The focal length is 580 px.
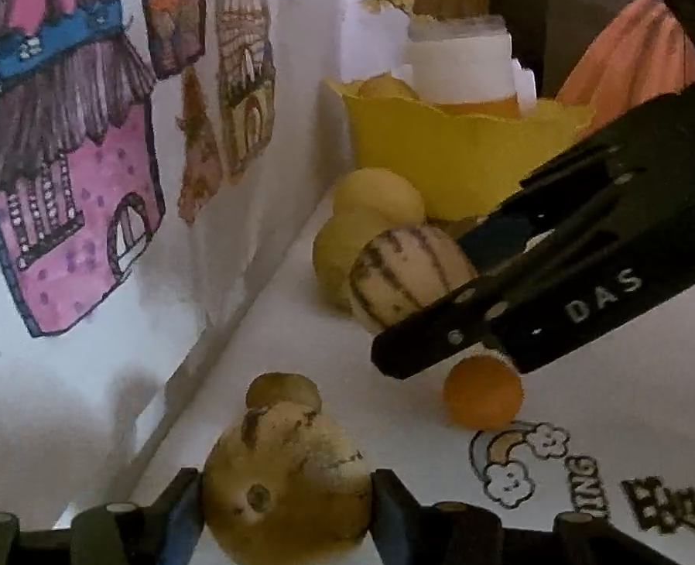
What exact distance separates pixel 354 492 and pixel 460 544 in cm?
5.4

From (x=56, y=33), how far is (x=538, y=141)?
0.338 meters

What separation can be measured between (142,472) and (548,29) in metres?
0.741

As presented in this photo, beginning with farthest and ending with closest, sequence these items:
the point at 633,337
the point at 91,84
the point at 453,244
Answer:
the point at 633,337, the point at 453,244, the point at 91,84

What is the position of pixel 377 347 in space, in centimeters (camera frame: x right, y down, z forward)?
(1.1, 2.3, 20.2)

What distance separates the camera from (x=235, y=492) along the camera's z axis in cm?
13.5

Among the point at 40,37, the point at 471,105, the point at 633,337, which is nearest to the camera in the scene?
the point at 40,37

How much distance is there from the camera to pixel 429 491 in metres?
0.199

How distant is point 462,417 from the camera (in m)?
0.226

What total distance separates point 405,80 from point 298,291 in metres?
0.221

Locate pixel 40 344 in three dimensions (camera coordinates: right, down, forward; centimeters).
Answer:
(-7.5, 1.4, 12.6)

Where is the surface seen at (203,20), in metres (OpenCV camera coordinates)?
(-0.054, -0.105, 0.206)

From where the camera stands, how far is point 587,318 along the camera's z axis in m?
0.137

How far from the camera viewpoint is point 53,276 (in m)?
0.131

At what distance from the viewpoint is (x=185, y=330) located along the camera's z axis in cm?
20.4

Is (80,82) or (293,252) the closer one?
(80,82)

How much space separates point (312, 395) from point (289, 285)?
133 mm

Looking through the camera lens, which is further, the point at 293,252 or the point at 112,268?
the point at 293,252

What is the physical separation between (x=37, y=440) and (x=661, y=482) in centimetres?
22.9

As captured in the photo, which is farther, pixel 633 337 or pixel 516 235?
pixel 633 337

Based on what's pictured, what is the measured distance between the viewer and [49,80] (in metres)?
0.122

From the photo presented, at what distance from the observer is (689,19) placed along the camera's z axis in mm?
159

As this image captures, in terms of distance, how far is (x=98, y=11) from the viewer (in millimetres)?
136
